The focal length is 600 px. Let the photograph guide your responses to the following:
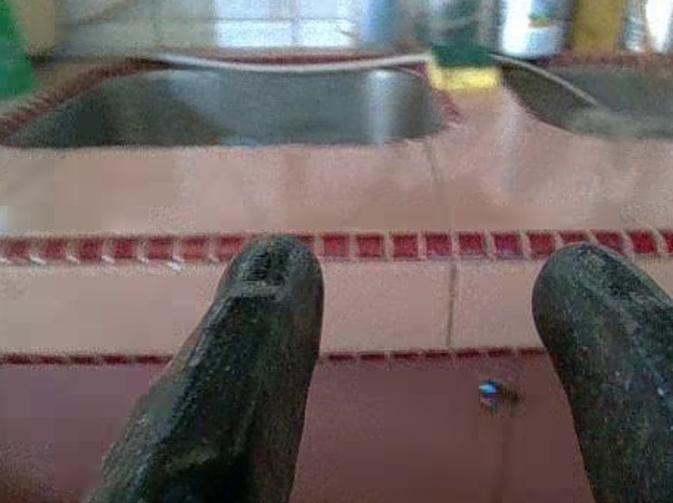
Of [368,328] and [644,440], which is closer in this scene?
[644,440]

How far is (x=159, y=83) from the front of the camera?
2.508 ft

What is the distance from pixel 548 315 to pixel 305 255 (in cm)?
4.2

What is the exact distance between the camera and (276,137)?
2.629 feet

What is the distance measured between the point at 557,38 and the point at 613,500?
761mm

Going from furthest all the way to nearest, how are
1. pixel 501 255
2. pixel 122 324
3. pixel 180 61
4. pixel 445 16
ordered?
pixel 180 61, pixel 445 16, pixel 122 324, pixel 501 255

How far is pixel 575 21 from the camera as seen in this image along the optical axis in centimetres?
75.9

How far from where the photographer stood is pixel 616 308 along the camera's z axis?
0.08m

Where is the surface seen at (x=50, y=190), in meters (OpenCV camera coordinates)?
(-0.188, -0.041, 0.408)

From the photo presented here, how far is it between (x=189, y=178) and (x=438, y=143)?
18.9 centimetres

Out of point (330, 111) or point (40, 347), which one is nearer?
point (40, 347)

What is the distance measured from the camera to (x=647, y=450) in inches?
2.52

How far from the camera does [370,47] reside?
761 millimetres

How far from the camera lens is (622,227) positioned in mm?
326

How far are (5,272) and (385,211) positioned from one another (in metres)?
0.21

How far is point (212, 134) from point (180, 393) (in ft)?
2.53

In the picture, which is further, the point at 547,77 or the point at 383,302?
the point at 547,77

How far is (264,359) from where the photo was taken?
70 millimetres

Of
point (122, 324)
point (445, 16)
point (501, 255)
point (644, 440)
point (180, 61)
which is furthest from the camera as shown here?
point (180, 61)

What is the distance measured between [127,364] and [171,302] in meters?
0.06

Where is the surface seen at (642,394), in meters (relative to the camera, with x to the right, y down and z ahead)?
(0.035, 0.017, 0.066)

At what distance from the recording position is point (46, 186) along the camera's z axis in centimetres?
41.6

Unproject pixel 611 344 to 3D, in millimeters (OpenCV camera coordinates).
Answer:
(36, 12, 75)
